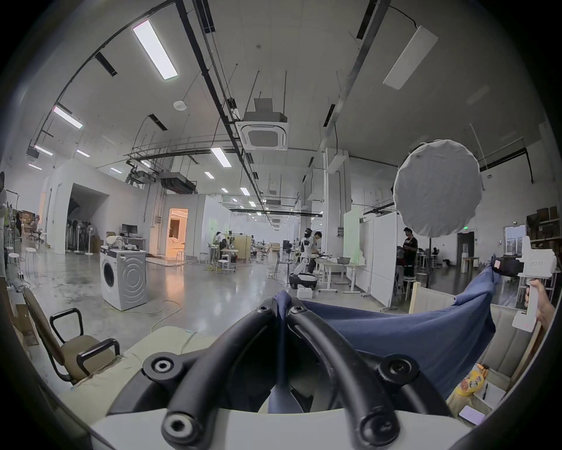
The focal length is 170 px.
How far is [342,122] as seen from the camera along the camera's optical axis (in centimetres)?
464.9

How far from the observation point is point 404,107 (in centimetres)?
320.0

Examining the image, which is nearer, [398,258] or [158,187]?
[398,258]

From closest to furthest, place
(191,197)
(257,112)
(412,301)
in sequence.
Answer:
(412,301) < (257,112) < (191,197)

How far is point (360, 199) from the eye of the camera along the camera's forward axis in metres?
7.000

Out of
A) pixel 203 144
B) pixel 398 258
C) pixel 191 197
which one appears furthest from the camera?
pixel 191 197

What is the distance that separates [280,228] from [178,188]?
487.6 centimetres

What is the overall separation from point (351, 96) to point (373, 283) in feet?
16.028

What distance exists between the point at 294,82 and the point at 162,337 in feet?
17.506

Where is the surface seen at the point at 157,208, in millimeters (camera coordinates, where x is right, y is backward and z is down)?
(-5470, -5998, -771)

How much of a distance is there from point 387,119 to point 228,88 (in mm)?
4949

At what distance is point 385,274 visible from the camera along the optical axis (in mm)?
2699

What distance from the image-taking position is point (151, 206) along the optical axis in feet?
18.977

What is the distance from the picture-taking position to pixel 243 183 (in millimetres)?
7543

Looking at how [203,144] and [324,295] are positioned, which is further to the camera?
[203,144]

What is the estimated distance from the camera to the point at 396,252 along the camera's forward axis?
94.34 inches

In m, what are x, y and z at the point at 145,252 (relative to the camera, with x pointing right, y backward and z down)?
(-2.023, -1.928, 0.407)

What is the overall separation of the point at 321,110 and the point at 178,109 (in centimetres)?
407.8

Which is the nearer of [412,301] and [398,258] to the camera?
[412,301]

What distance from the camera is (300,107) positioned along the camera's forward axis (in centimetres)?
428.5

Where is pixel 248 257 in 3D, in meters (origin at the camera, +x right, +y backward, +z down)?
(-1.419, -6.920, 1.361)

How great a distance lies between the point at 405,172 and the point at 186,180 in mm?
7264

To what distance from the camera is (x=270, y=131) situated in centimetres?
292.8
